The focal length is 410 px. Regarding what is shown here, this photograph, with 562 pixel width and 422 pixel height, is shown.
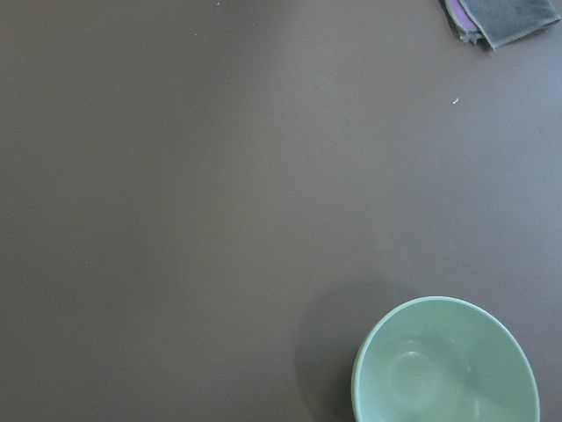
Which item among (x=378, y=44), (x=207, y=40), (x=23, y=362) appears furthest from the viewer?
(x=378, y=44)

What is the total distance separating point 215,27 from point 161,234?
218 mm

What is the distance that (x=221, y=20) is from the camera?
0.414 metres

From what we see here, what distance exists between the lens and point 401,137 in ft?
1.319

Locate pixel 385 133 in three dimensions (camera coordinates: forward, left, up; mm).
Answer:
(401, -102, 79)

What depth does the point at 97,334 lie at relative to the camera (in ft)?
1.023

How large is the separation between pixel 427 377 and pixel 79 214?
31.3 centimetres

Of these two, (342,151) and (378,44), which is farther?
(378,44)

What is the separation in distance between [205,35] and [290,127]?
128 millimetres

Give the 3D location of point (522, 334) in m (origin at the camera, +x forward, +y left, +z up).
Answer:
(0.359, -0.212, -0.107)

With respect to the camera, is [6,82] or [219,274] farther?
[6,82]

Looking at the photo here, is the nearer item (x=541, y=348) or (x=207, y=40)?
(x=541, y=348)

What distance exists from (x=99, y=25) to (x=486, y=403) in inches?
18.77

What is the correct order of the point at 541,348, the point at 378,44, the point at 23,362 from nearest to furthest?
the point at 23,362
the point at 541,348
the point at 378,44

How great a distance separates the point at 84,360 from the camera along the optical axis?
30.6cm

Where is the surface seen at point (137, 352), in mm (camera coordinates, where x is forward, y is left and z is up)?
(312, 110, -106)

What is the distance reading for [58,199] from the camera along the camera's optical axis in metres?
0.338

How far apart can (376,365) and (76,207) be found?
274mm

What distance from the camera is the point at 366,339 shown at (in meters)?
0.286

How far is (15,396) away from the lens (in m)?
0.292

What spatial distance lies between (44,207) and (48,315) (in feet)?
0.286

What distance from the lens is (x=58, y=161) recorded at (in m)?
0.348

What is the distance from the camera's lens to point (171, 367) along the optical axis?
31.2 centimetres
